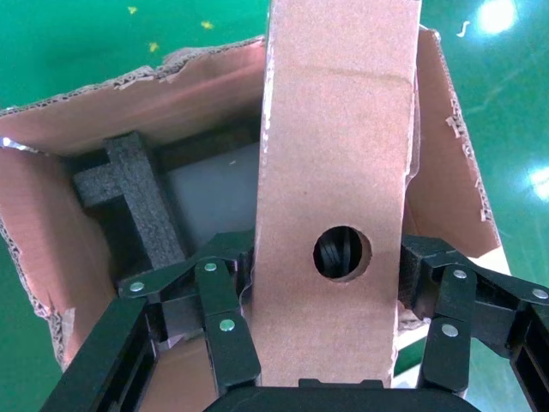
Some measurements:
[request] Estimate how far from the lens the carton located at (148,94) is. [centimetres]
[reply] 34.3 centimeters.
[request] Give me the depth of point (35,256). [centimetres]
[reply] 32.2 centimeters.
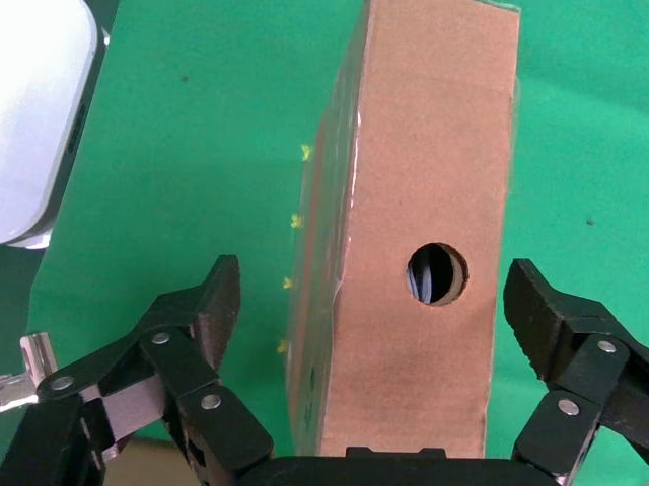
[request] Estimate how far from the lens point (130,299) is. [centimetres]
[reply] 35.8 centimeters.
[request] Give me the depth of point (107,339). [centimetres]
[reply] 35.5 centimeters.
